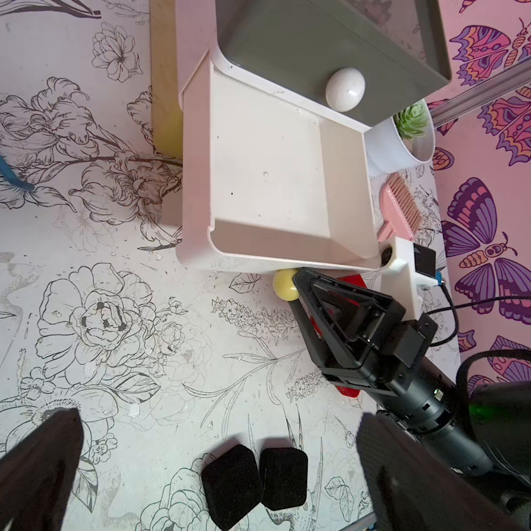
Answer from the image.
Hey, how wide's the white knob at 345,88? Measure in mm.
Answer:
29
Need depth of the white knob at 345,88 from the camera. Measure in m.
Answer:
0.226
